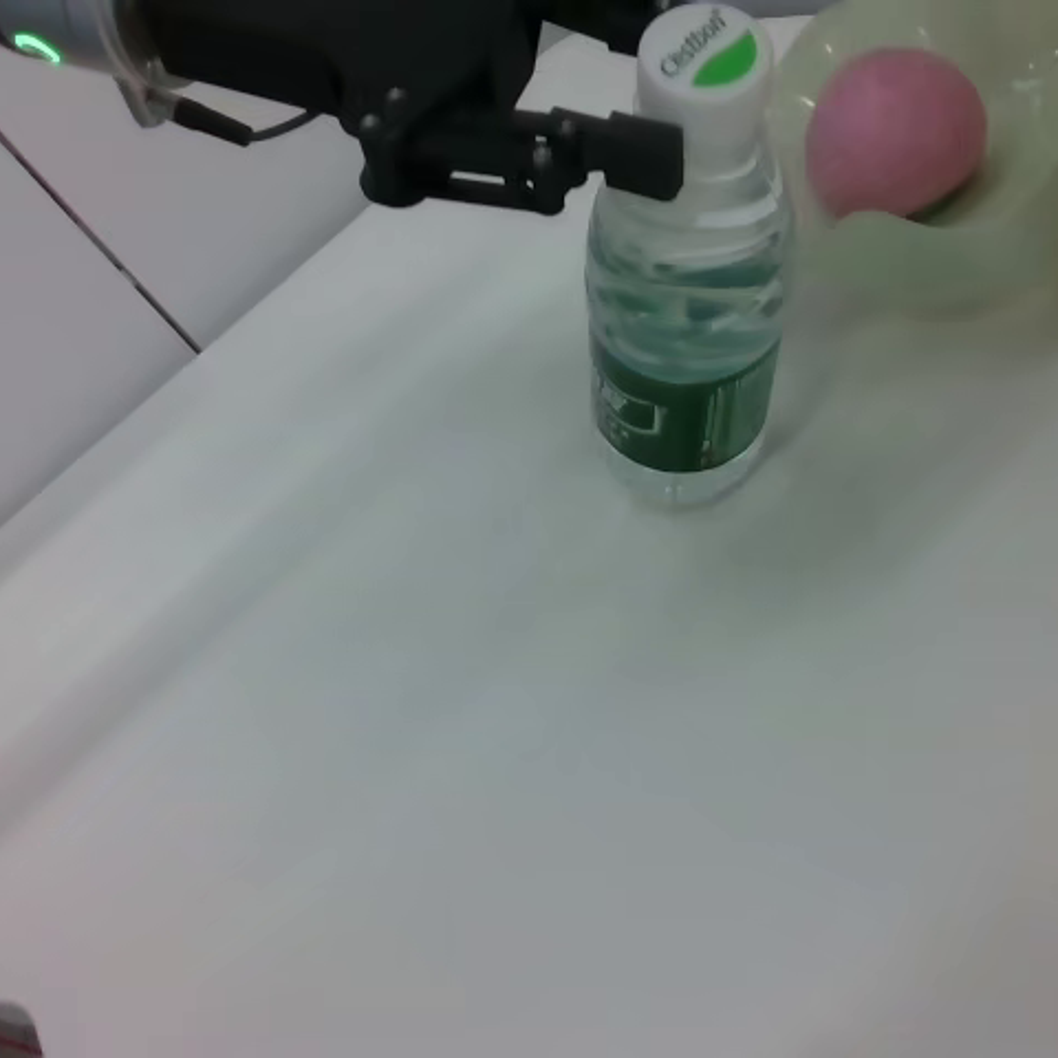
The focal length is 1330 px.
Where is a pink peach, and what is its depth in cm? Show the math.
Location: (898, 131)
Edges: (805, 133), (988, 133)
Apparent span = 988 - 805 = 183 px
Actual span ~ 6.4 cm
Distance = focal length * actual span / apparent span = 1330 * 6.4 / 183 = 46.5 cm
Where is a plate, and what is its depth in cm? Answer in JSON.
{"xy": [1003, 232], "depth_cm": 40.2}
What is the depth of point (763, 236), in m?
0.348
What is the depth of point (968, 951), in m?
0.292
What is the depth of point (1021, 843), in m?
0.304
